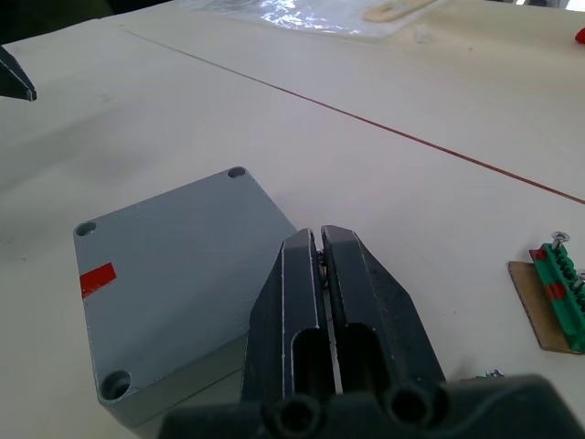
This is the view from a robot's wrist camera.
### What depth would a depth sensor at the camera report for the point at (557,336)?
Approximately 14.1 cm.

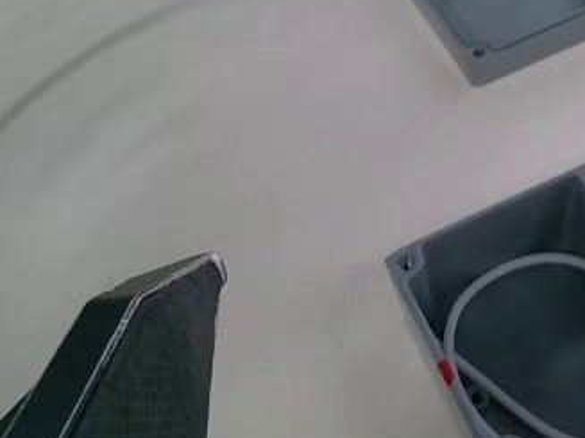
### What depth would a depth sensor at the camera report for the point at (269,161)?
Approximately 26.4 cm.

